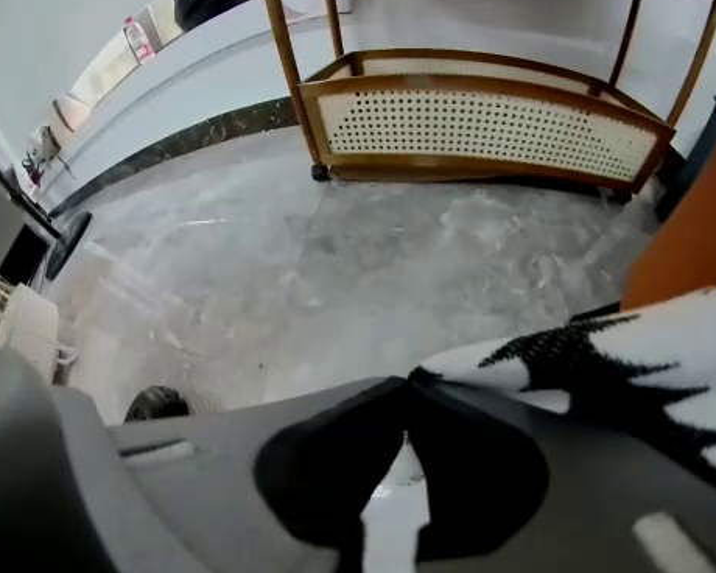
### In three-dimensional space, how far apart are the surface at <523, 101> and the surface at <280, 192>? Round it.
18 inches.

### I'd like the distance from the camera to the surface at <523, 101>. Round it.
9 inches.

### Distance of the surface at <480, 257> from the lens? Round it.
12 inches.

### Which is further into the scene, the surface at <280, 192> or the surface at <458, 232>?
The surface at <280, 192>.

